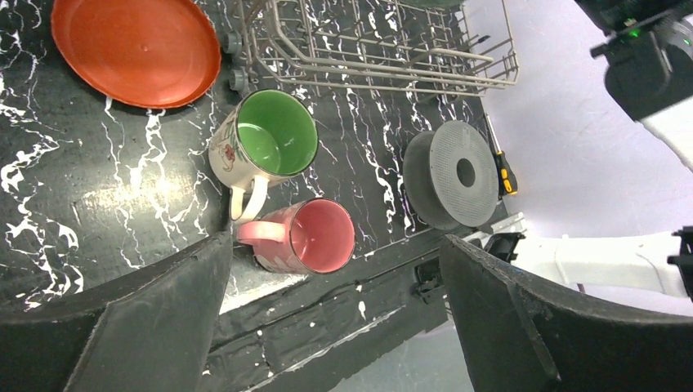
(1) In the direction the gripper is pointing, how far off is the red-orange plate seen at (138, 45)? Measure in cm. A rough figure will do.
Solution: 33 centimetres
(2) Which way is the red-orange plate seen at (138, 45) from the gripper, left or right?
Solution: left
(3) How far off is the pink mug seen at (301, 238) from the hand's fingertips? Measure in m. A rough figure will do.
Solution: 0.35 metres
